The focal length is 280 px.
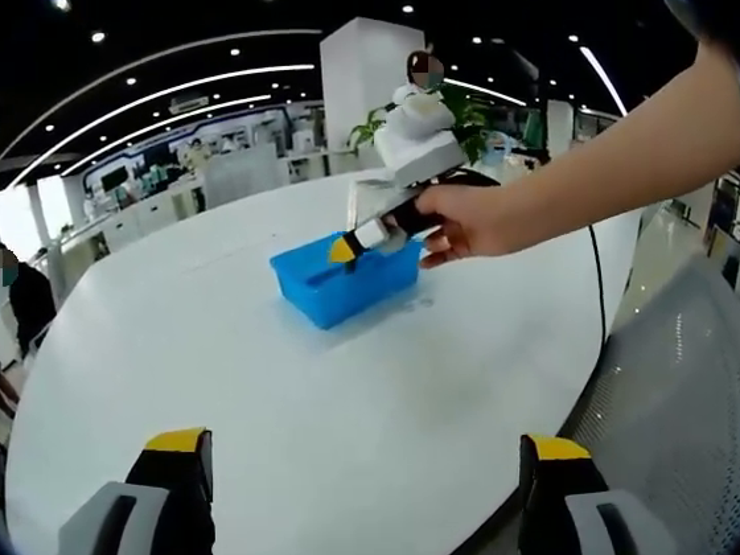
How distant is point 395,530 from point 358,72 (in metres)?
3.467

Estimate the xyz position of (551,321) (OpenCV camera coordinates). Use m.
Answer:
(0.219, 0.049, 0.282)

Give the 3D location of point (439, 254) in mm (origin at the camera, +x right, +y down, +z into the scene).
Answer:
(68, -23, 267)

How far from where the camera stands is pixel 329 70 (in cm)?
280.5

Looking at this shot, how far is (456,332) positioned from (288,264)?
8.99 inches

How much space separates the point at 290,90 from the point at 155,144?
273.0 cm

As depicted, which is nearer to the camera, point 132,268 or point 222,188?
point 132,268

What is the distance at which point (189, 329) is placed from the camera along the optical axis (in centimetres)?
31.5

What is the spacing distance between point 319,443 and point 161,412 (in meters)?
0.173

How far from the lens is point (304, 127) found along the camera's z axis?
475.5cm

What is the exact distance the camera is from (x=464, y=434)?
182 mm

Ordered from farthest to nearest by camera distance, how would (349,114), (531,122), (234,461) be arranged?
(349,114), (531,122), (234,461)

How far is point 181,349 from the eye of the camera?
0.281 m

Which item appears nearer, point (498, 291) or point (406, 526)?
point (406, 526)

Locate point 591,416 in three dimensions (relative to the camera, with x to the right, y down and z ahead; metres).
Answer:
(0.199, 0.119, 0.166)

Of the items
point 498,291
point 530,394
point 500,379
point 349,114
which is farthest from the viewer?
point 349,114

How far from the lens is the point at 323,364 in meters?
0.259

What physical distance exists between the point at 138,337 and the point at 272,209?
55.8cm

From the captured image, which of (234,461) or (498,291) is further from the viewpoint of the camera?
(498,291)

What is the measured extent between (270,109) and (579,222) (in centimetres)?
569.7

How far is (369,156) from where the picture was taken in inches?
118.40

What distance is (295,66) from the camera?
3543 millimetres

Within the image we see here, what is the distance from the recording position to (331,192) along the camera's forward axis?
894 mm
